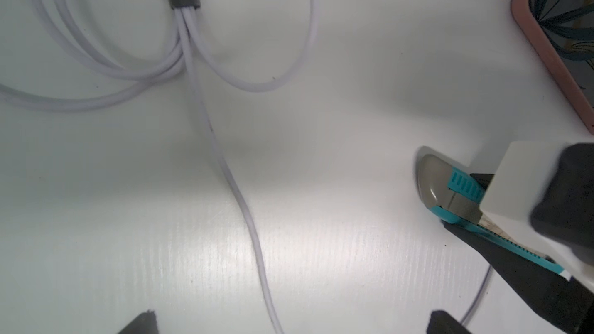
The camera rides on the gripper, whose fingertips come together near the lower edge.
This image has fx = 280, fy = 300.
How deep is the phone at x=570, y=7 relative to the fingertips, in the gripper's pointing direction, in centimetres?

16.3 centimetres along the approach axis.

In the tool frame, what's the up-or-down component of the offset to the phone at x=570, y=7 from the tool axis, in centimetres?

Looks like 9.2 centimetres up.

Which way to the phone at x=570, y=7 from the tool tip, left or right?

Looks like right.

